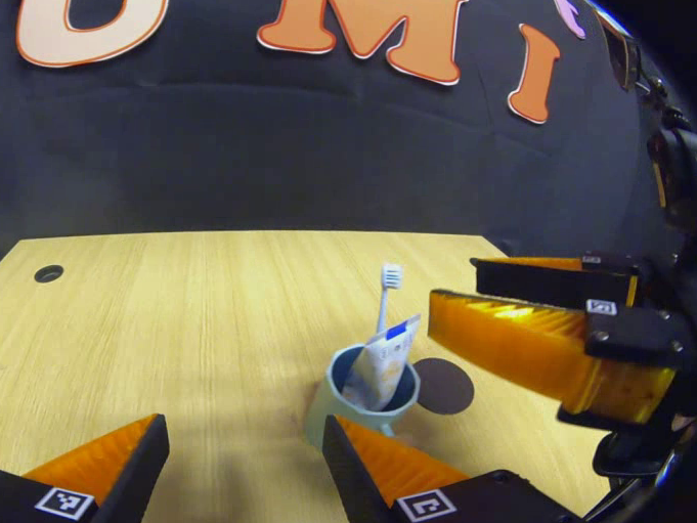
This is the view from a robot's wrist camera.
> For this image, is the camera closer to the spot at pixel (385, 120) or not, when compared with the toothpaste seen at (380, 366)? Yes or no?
no
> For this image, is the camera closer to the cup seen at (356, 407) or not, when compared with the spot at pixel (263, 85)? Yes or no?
yes
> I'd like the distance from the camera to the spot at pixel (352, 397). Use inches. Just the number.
9.5
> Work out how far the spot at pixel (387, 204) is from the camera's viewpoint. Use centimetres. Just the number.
65.5
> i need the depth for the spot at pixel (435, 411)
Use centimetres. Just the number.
33.8
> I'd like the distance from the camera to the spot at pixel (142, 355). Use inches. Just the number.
11.9
